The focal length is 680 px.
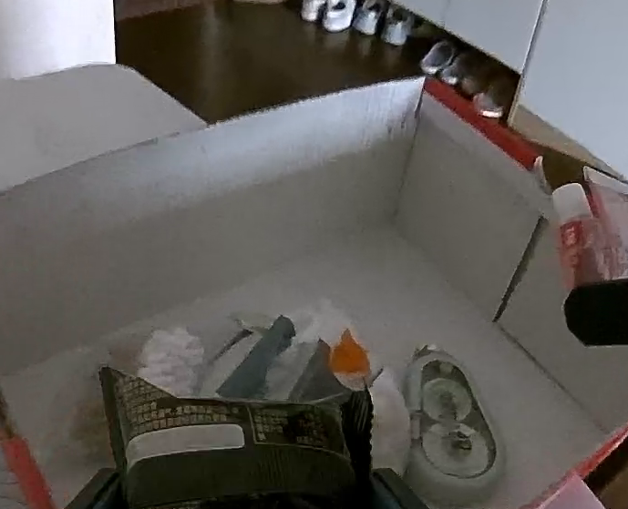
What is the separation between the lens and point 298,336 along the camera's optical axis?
29.0 cm

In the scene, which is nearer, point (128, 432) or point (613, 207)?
point (128, 432)

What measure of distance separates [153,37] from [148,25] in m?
0.11

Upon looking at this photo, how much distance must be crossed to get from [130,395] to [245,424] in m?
0.03

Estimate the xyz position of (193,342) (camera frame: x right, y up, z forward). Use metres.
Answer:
(-0.049, -0.036, 0.275)

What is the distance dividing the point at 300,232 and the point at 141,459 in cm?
27.0

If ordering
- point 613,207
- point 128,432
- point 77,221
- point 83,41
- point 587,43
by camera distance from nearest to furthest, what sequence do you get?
point 128,432 < point 613,207 < point 77,221 < point 83,41 < point 587,43

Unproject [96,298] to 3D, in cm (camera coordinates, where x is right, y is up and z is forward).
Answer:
(-10.6, -2.0, 32.3)

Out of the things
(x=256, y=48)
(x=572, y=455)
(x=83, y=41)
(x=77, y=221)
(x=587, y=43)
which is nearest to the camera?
(x=77, y=221)

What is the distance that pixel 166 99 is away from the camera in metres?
0.53

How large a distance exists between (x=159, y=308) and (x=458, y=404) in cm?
16.3

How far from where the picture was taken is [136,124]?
498 millimetres

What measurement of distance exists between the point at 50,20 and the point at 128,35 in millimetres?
1149

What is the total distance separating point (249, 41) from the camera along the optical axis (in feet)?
7.59

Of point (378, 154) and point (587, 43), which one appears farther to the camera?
point (587, 43)

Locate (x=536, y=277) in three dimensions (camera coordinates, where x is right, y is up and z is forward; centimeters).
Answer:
(11.8, -1.0, 35.1)

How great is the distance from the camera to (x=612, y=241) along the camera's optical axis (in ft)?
0.63

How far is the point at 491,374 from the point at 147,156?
0.694 feet

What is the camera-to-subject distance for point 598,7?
5.439 ft

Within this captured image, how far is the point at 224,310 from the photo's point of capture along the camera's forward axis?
0.37 metres

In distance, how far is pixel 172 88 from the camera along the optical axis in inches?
79.06

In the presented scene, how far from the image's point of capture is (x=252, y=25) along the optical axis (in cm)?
242.3

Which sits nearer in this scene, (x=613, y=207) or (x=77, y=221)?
(x=613, y=207)
